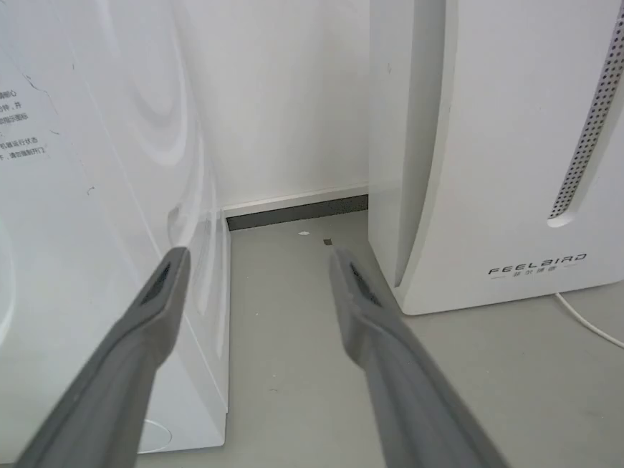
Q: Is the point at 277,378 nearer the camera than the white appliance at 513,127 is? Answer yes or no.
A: no
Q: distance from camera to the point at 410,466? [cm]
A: Close to 6.4 centimetres.
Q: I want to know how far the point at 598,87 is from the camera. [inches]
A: 15.9 inches.
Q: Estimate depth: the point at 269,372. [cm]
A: That's 56.1 centimetres.
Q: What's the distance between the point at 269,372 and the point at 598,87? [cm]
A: approx 54.4 centimetres
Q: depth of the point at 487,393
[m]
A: Roughly 0.520 metres.
